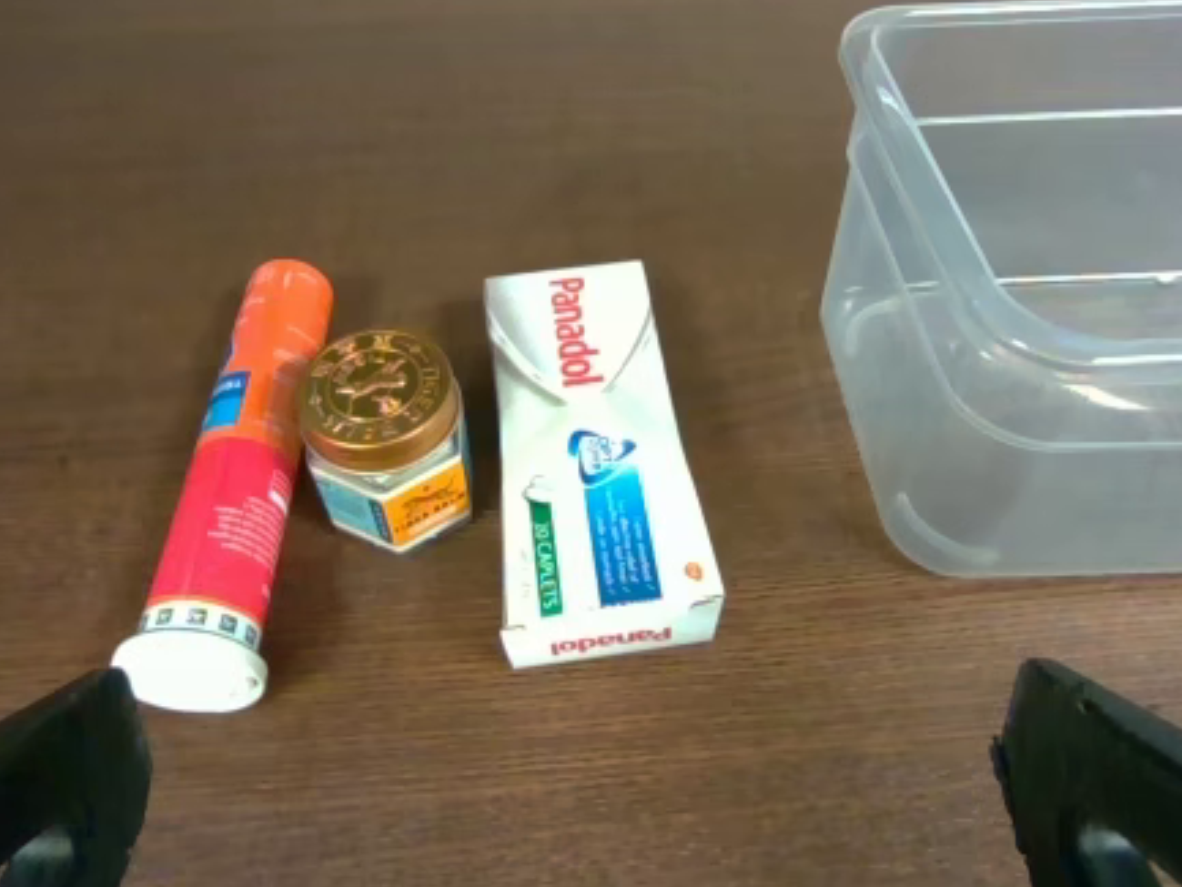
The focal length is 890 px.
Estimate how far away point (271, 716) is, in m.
0.220
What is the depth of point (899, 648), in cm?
23.0
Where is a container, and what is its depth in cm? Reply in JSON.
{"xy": [1139, 293], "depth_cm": 31.1}
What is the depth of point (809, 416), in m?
0.280
